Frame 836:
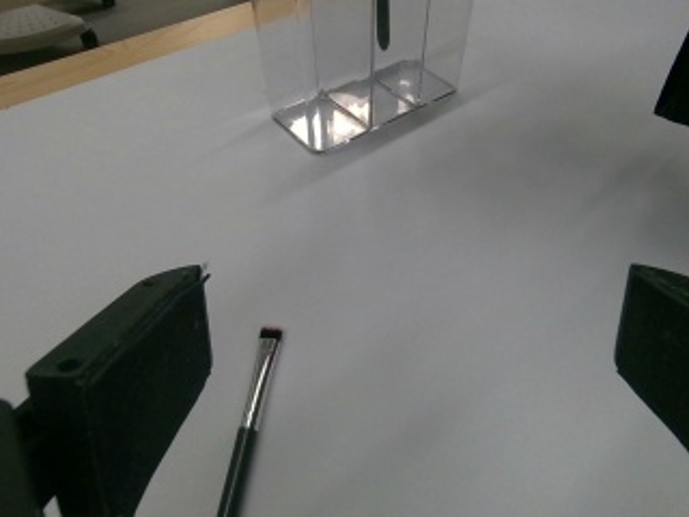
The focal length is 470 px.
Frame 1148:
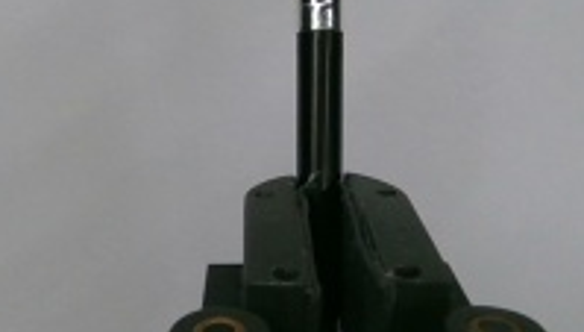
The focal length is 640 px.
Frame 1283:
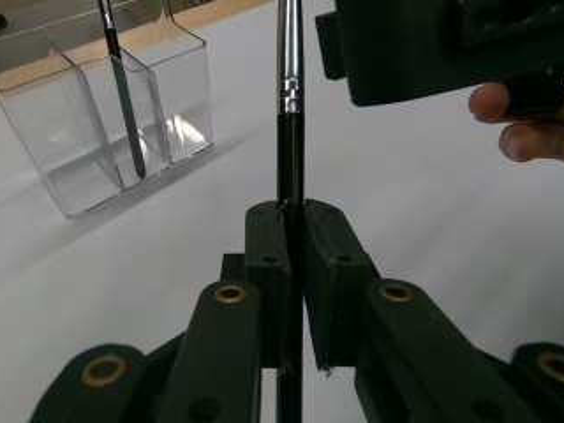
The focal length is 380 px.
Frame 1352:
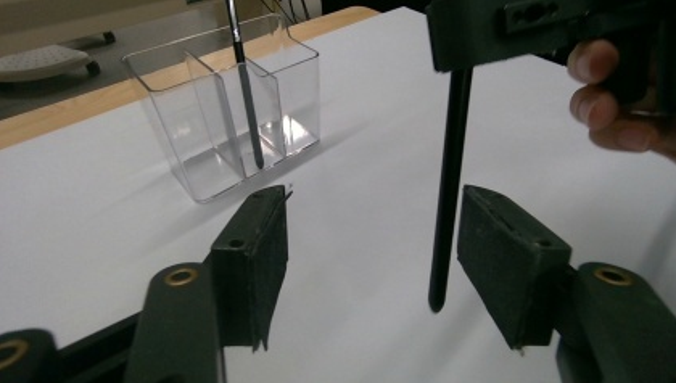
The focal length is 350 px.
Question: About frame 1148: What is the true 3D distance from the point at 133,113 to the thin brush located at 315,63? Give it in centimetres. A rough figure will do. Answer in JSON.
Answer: {"result_cm": 11}

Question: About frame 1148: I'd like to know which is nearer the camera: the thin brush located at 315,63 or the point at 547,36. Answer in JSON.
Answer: {"result": "thin brush located at 315,63"}

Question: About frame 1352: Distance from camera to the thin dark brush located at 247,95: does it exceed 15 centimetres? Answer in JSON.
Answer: {"result": true}

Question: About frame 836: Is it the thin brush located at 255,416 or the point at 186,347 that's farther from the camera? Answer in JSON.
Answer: {"result": "thin brush located at 255,416"}

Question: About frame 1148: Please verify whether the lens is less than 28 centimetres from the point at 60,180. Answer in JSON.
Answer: {"result": true}

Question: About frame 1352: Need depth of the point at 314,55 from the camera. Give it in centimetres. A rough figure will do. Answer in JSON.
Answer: {"result_cm": 27}

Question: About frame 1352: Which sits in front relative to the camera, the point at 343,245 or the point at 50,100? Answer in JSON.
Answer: {"result": "point at 343,245"}

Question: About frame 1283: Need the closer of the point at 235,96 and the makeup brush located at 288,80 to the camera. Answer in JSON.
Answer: {"result": "makeup brush located at 288,80"}

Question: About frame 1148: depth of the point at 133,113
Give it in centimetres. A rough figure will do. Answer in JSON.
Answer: {"result_cm": 19}

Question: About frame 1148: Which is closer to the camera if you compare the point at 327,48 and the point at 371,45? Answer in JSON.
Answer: {"result": "point at 327,48"}

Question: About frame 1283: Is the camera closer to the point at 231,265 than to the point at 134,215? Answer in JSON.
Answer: {"result": true}

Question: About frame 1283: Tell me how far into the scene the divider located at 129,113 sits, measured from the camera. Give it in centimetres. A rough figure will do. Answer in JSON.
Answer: {"result_cm": 23}

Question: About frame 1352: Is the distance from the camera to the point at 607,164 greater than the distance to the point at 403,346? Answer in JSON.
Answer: {"result": true}

